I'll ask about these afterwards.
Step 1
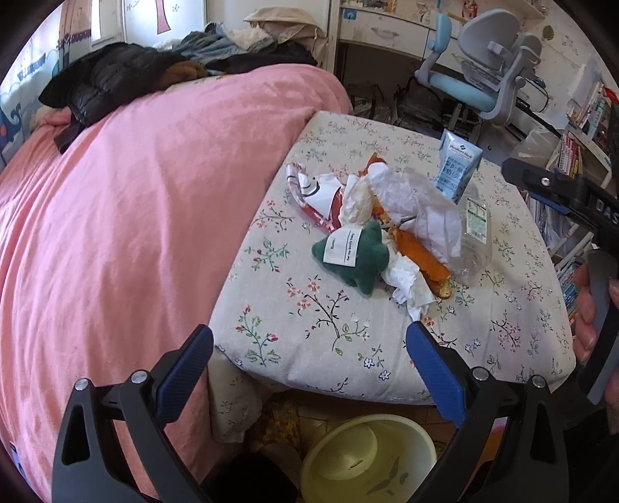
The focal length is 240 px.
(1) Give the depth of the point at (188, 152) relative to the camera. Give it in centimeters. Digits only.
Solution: 25.1
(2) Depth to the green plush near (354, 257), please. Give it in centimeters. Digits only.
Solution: 19.6
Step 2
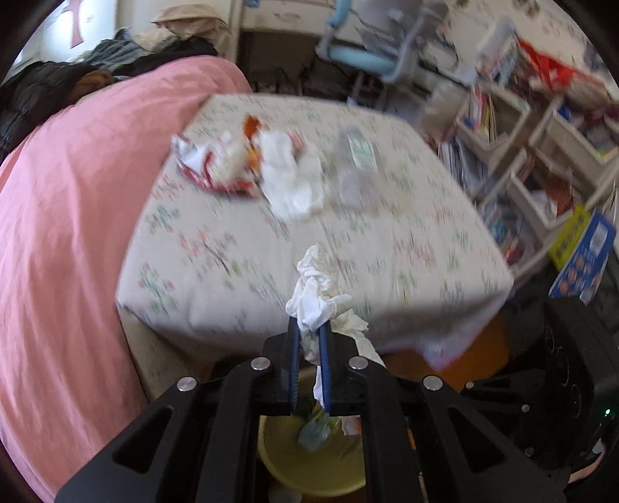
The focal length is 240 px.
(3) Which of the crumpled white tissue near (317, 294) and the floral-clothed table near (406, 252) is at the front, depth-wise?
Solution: crumpled white tissue
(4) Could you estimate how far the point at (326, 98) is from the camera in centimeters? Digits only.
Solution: 122.4
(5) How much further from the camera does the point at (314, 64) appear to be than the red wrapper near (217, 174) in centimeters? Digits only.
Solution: 94.5
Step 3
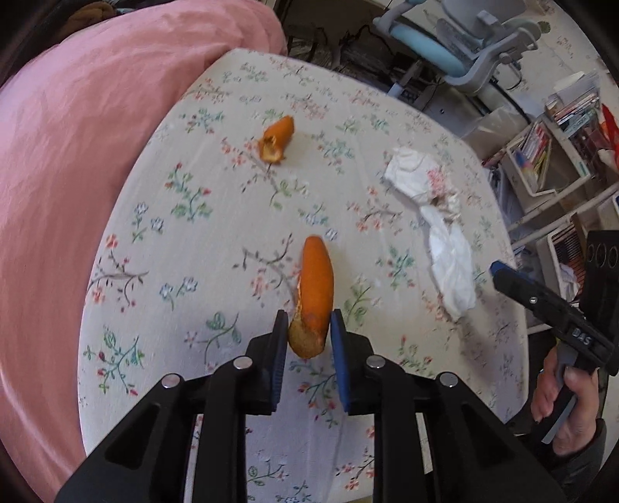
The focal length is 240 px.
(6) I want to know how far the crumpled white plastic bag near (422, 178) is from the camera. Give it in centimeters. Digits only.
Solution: 20.4
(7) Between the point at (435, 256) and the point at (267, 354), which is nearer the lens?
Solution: point at (267, 354)
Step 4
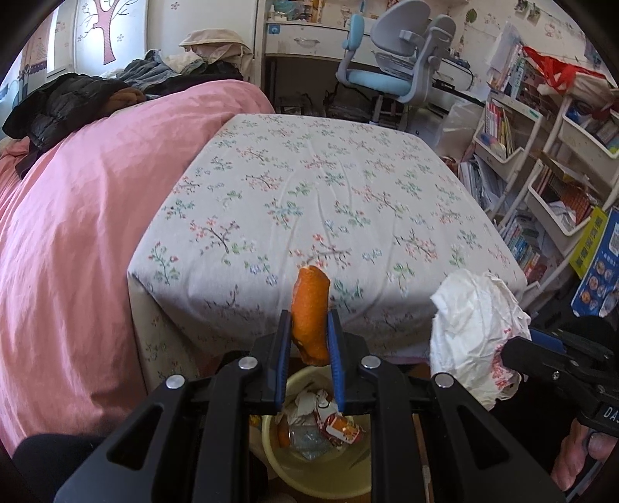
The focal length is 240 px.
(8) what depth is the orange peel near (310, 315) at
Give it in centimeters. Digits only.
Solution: 10.8
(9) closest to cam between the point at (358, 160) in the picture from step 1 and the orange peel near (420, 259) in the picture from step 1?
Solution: orange peel near (420, 259) in the picture from step 1
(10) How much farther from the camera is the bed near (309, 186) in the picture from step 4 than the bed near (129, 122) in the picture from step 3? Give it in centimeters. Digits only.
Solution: 17.6
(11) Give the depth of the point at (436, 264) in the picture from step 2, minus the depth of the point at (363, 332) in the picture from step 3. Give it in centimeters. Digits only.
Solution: 9.6
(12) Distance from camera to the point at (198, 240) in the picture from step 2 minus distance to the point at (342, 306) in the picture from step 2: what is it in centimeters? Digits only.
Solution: 10.1
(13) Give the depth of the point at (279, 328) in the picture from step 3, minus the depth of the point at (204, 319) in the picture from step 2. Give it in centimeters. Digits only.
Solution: -8.4
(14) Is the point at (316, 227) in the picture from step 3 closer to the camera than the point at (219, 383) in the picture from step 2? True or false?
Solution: False
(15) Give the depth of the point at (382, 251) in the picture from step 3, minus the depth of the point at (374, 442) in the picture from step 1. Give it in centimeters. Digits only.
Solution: -22.4
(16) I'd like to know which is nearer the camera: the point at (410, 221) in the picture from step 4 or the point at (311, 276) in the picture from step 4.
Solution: point at (311, 276) in the picture from step 4
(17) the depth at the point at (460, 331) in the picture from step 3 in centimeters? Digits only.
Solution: 18.6
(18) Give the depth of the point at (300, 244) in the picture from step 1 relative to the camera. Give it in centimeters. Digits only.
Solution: 23.6
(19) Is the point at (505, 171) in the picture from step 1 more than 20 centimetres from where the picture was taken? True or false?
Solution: False
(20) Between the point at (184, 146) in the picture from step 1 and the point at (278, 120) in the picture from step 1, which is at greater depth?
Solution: point at (278, 120) in the picture from step 1
